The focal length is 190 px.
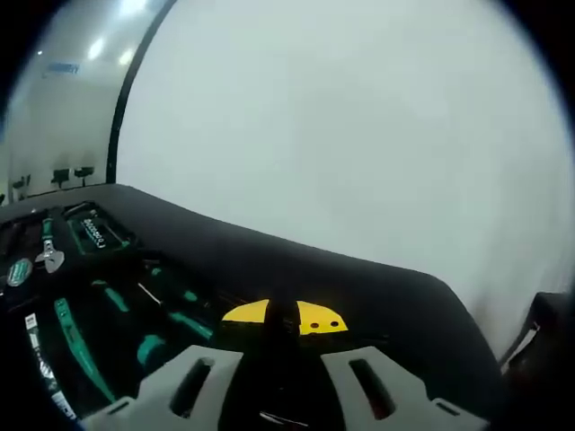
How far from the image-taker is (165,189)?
1.626 ft

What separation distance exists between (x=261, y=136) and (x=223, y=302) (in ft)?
1.080

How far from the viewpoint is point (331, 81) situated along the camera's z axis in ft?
0.986

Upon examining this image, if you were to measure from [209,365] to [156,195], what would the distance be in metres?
0.622

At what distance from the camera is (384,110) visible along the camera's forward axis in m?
0.283

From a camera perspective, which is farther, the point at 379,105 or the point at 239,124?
the point at 239,124

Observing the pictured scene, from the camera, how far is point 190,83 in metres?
0.401

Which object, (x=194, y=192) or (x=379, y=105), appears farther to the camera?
(x=194, y=192)

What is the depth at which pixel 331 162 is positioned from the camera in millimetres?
338

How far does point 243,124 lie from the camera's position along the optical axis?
0.377 m

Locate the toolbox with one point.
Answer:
(63, 296)

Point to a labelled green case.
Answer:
[94,233]

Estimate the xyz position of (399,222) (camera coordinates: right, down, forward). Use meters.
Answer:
(0.219, 0.013, 0.317)

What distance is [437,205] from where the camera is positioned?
283mm

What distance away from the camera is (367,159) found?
12.42 inches

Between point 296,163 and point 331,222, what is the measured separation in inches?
5.20

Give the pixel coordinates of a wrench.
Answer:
[49,256]

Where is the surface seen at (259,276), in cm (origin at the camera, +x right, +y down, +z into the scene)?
(-3.0, 7.0, 21.0)

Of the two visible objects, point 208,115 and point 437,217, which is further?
point 208,115

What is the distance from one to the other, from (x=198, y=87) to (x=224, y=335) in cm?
56.3
